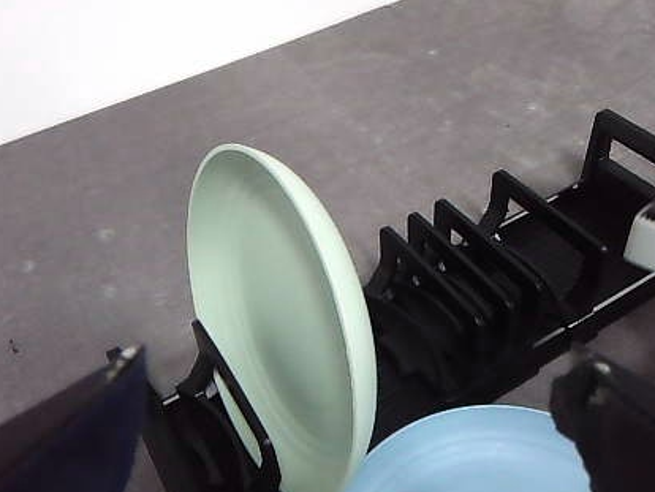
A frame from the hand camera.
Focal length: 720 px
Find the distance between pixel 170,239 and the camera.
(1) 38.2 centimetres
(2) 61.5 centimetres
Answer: 2
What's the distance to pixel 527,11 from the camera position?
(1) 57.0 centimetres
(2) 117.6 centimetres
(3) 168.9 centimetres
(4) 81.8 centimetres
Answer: 4
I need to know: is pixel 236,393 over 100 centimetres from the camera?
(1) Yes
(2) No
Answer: 2
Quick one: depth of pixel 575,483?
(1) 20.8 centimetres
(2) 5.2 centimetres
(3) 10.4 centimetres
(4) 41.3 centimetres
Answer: 4
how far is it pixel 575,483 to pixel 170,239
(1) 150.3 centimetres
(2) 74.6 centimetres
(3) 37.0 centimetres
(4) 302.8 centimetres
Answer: 3
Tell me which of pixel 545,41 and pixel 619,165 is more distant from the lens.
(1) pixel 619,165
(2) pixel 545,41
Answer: 2
